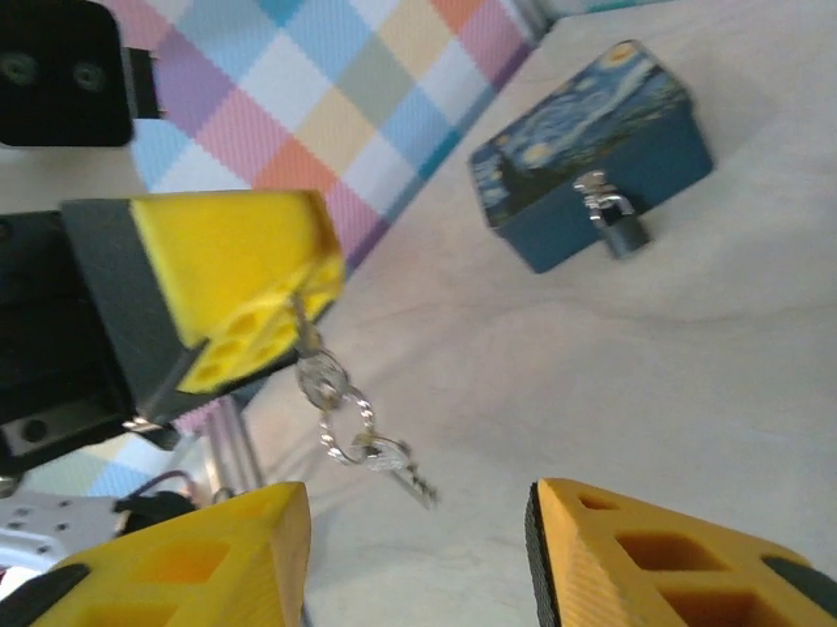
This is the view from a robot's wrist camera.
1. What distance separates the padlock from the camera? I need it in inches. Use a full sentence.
From the viewpoint of this photo, the padlock is 15.9 inches away.
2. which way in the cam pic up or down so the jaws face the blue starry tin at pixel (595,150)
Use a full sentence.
The gripper, to aim squarely at the blue starry tin, must move in the image up.
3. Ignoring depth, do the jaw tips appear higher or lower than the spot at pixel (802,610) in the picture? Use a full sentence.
In the picture, the jaw tips appear higher than the spot at pixel (802,610).
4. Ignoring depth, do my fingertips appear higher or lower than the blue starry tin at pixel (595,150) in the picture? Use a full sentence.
The fingertips are lower in the picture.
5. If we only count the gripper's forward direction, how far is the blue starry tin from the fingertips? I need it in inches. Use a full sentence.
The forward distance from the fingertips along the tool axis to the blue starry tin is 13.4 inches.
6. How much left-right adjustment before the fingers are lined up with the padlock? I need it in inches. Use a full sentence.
With respect to the gripper tips, the lateral displacement of the padlock is 6.2 inches right.
